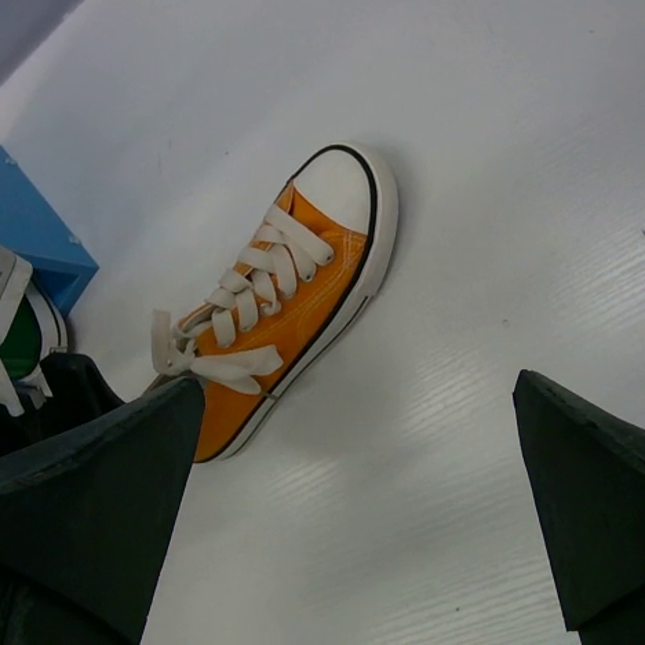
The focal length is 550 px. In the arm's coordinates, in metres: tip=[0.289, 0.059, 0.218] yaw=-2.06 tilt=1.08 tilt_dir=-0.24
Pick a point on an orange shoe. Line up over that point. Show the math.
Orange shoe: at (310, 269)
Spot straight below the gripper: (504, 395)
Offset right in the picture ≈ -0.102 m
Offset up in the picture ≈ 0.076 m
Picture right, in the arm's axes = (cos(yaw), sin(yaw)) = (cos(-2.06), sin(-2.06)) = (-0.470, -0.883)
Picture up, in the arm's axes = (-sin(yaw), cos(yaw)) = (0.883, -0.470)
Move = offset right * picture right + offset up * picture up = -0.102 * (-0.470, -0.883) + 0.076 * (0.883, -0.470) = (0.115, 0.054) m
Target = tip + move = (0.289, 0.059) + (0.115, 0.054) = (0.404, 0.113) m
Distance to move = sqrt(0.115^2 + 0.054^2) = 0.127 m
Lined up before the move (within 0.02 m)? 0.127 >= 0.02, so no
